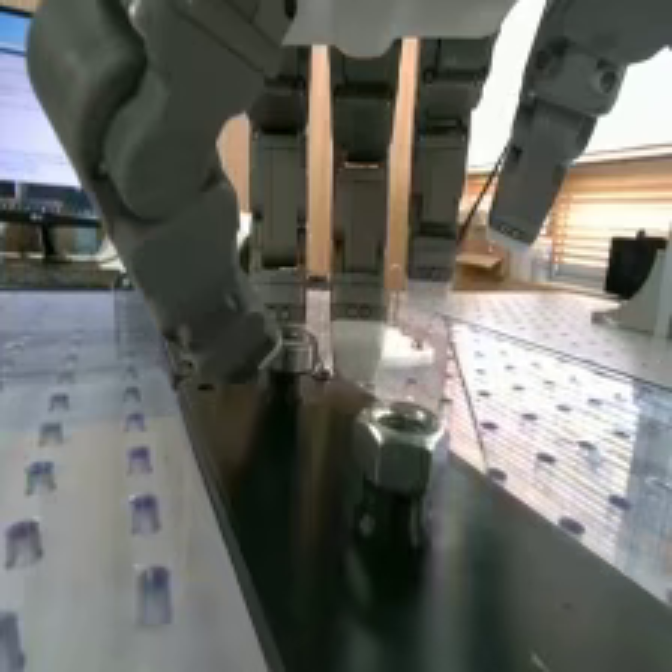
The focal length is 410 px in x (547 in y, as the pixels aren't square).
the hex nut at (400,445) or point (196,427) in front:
hex nut at (400,445)
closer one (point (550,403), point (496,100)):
point (550,403)
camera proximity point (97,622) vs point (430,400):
point (97,622)
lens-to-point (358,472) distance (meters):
0.111
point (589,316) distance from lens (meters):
0.465
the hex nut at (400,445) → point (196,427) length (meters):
0.073
